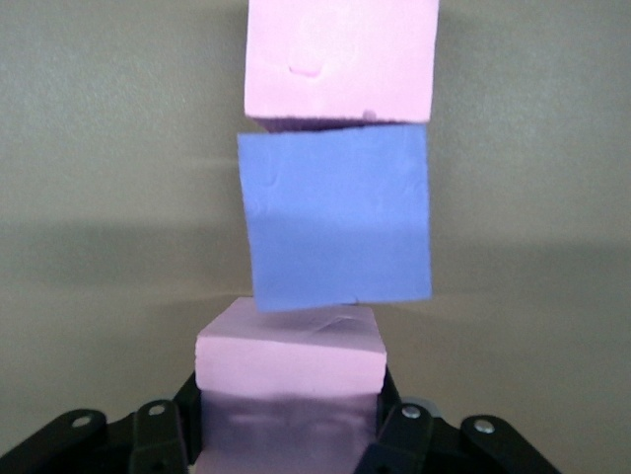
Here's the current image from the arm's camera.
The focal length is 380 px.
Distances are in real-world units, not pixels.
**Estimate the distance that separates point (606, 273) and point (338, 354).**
Looks like 0.153 metres.

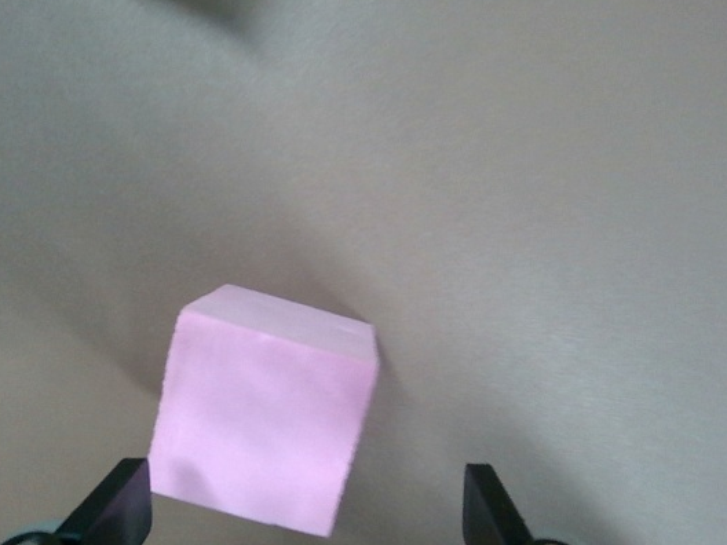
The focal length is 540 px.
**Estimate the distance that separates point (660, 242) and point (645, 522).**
Looks like 0.122 metres.

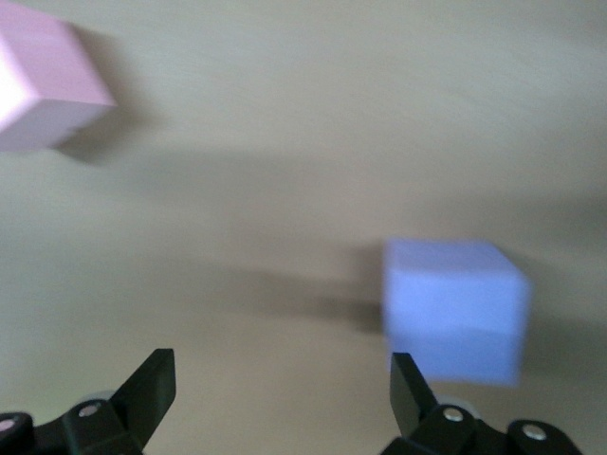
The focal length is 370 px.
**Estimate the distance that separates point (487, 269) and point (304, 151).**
Looks like 0.122 metres.

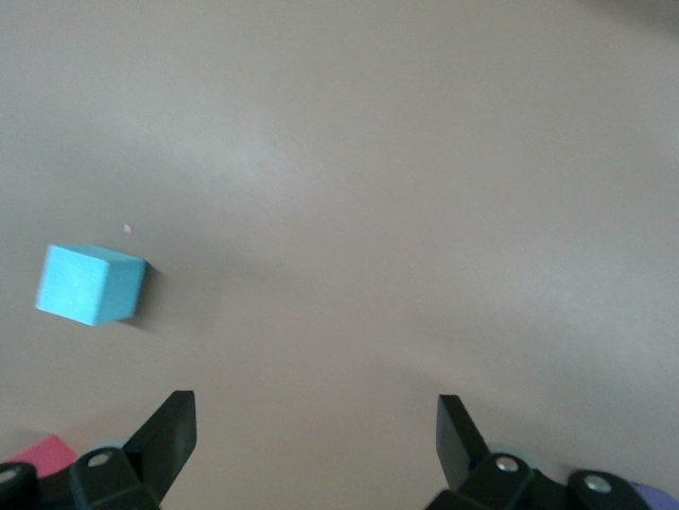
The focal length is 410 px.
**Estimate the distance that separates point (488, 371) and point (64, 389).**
Looks like 0.445 metres.

